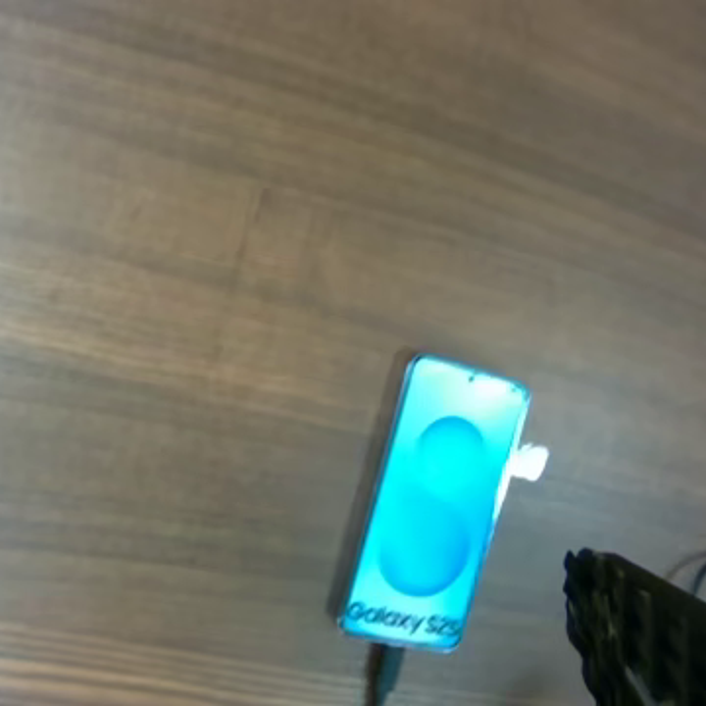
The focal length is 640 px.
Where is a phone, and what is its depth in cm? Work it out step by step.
Location: (463, 408)
Endpoints: (398, 643), (472, 369)
Span in the image = √((472 - 398)² + (643 - 369)²) = 284 px
Real span ≈ 14.5 cm
Distance from the camera = focal length · real span / span in the image = 640 · 14.5 / 284 = 32.7 cm
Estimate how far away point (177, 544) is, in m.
0.30
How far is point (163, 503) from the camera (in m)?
0.30
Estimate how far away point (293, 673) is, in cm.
31.9
